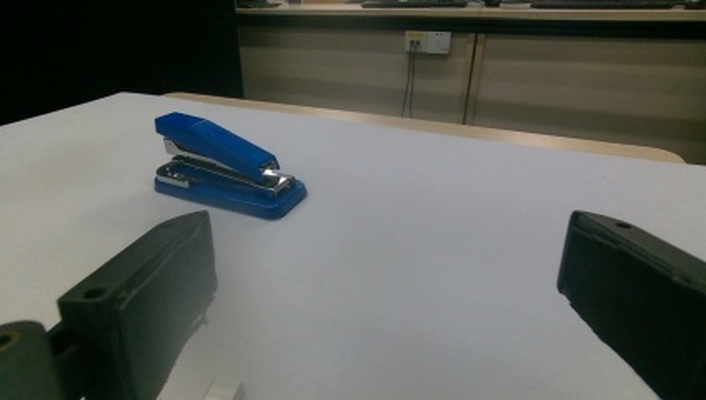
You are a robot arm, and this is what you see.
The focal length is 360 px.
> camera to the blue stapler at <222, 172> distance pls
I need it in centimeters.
roughly 29.2 centimeters
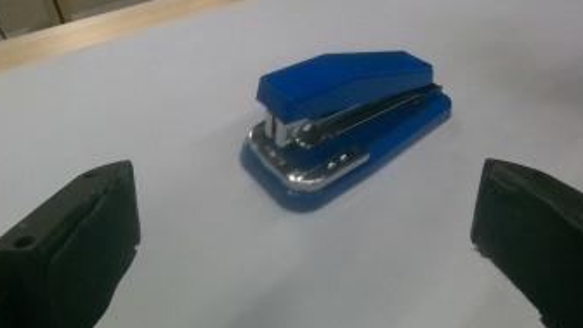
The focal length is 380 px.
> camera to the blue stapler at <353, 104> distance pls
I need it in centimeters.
roughly 18.5 centimeters
